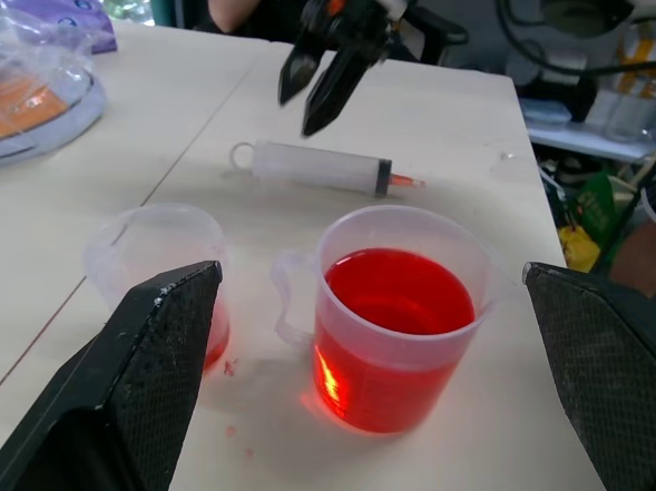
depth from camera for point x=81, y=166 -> 42.1 centimeters
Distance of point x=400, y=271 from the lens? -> 26.2 centimeters
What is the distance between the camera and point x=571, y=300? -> 8.1 centimeters
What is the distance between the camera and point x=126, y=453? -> 6.0 centimeters
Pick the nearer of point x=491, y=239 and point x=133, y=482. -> point x=133, y=482
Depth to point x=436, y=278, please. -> 25.1 centimeters
